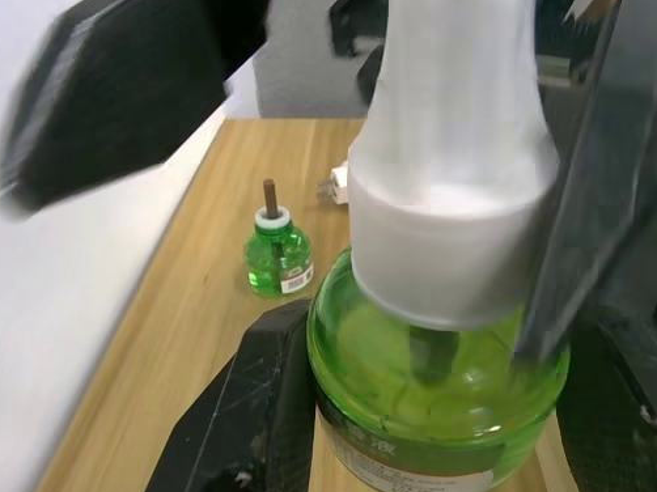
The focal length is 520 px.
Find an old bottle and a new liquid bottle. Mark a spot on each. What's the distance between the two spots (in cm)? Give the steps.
Old bottle: at (279, 251), depth ≈ 32.4 cm
New liquid bottle: at (433, 385), depth ≈ 6.9 cm
Gap in the image plane ≈ 8.0 cm
Depth gap = 32.4 - 6.9 = 25.5 cm
Straight-line distance = sqrt(gap in the image plane^2 + depth gap^2) = sqrt(8.0^2 + 25.5^2) = 26.7 cm
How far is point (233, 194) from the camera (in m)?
0.45
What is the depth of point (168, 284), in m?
0.35
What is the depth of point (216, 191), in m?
0.45
